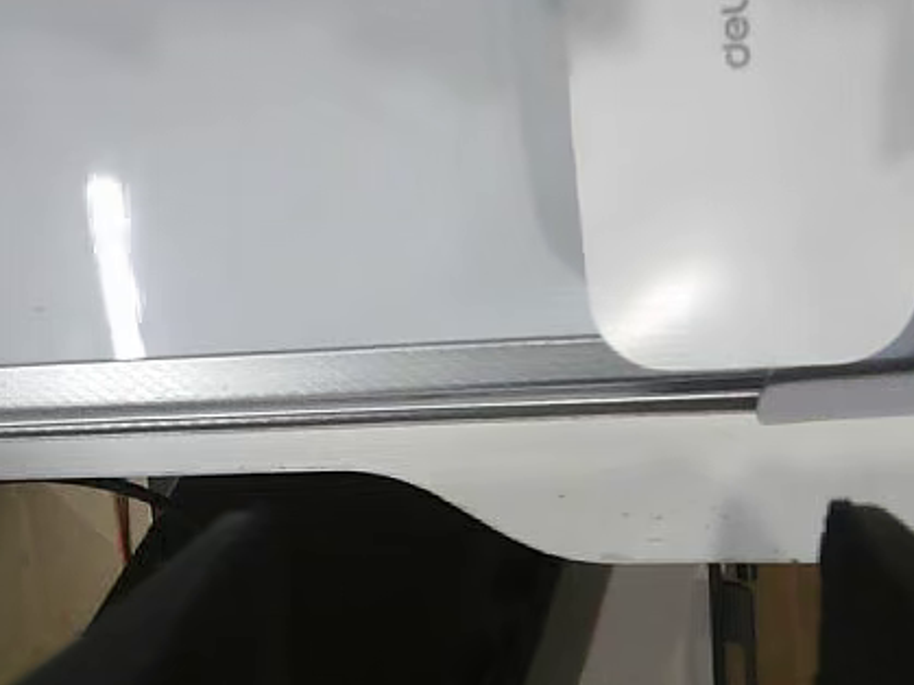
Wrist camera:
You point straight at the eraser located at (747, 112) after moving 3.7cm to the right and 3.4cm up.
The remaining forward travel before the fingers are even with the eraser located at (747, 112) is 8.6cm.
